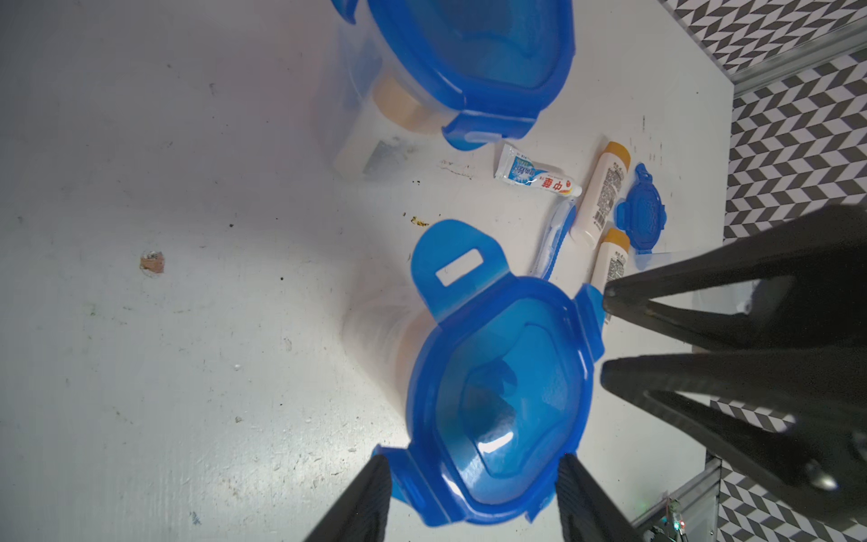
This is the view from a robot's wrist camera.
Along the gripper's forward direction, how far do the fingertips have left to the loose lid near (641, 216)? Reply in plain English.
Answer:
344 mm along the approach axis.
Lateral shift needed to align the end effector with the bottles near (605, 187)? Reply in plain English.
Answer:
161 mm to the right, more or less.
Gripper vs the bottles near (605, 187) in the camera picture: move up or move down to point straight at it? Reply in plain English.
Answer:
Direction: up.
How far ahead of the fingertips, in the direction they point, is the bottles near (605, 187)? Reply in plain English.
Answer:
Looks like 288 mm.
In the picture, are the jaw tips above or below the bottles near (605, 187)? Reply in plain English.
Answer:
In the picture, the jaw tips are below the bottles near (605, 187).
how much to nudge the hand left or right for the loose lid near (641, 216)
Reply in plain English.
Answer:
Best guess: 242 mm to the right.
